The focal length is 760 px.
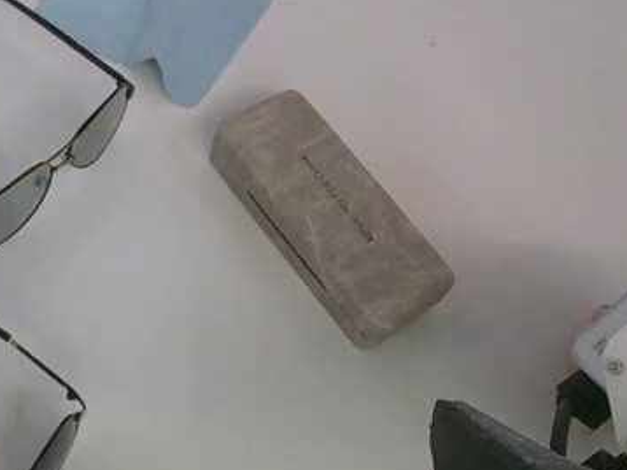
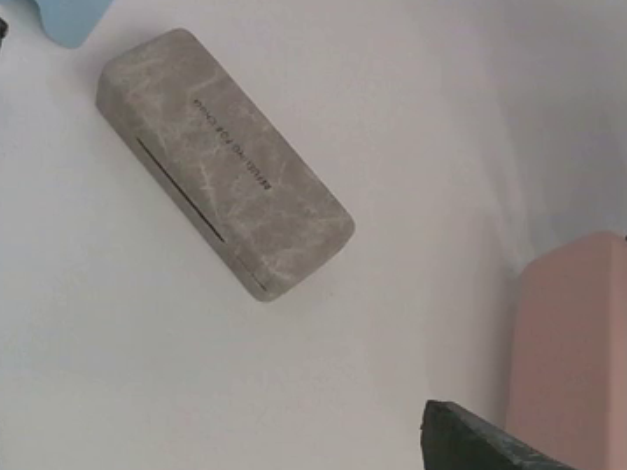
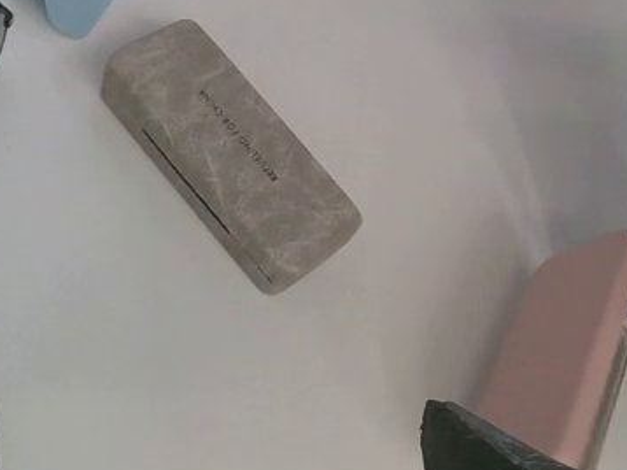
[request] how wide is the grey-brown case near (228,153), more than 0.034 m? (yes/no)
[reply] Yes
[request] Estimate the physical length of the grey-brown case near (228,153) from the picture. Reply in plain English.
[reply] At its longest, the grey-brown case near (228,153) measures roughly 0.160 m.
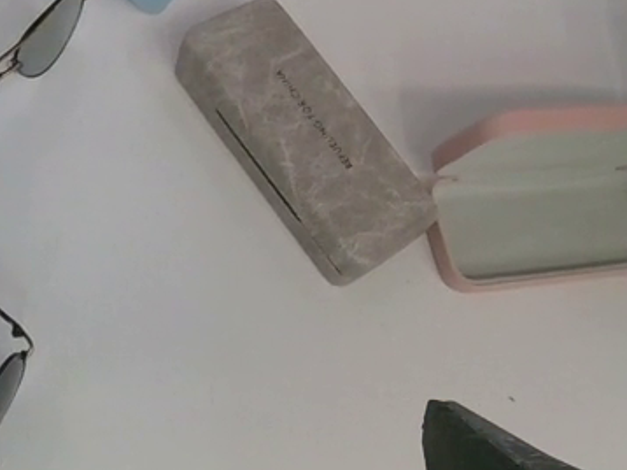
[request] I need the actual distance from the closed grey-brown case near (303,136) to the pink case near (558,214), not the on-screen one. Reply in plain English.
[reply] Going straight from the closed grey-brown case near (303,136) to the pink case near (558,214) covers 0.181 m.
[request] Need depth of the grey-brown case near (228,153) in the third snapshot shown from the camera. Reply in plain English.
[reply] The estimated depth of the grey-brown case near (228,153) in the third snapshot shown from the camera is 0.410 m.
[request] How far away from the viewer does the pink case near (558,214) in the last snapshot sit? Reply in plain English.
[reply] The picture puts the pink case near (558,214) in the last snapshot at a depth of 0.466 m.
